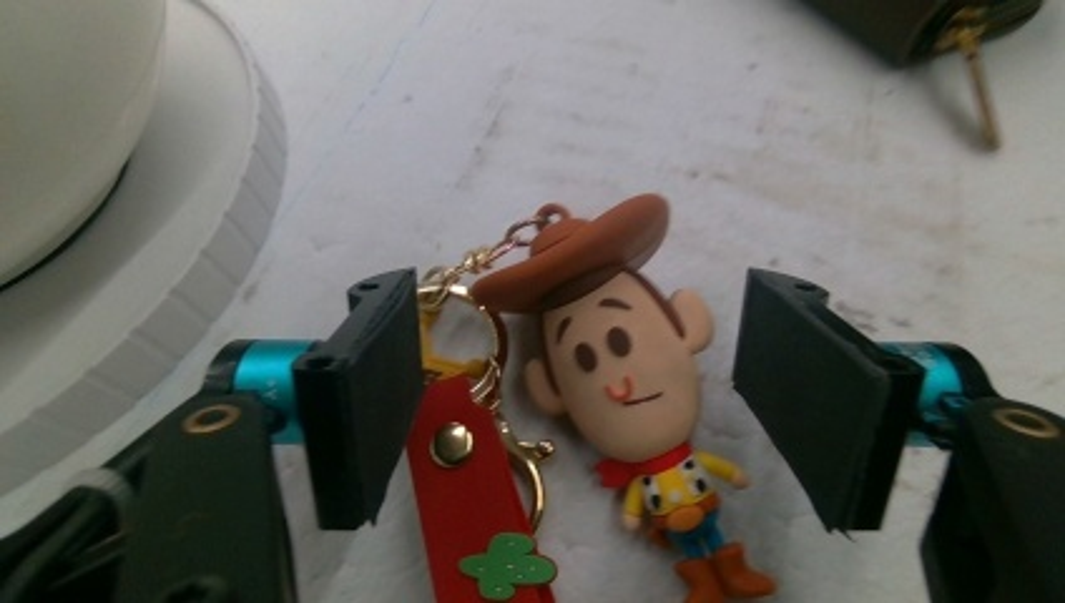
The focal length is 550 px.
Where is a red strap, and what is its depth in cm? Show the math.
Pixel: (470, 508)
Edges: (443, 380), (480, 551)
Size in pixels = sqrt((480 - 443)^2 + (551 - 380)^2) = 175 px
Actual size: about 2.9 cm
Depth = focal length * actual size / size in pixels = 550 * 2.9 / 175 = 9.1 cm
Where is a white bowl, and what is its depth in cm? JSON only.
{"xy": [79, 46], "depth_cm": 8.4}
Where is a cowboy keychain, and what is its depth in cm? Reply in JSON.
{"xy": [611, 375], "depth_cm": 9.2}
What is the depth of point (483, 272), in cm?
12.6
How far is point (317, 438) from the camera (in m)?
0.07
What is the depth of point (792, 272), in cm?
12.7
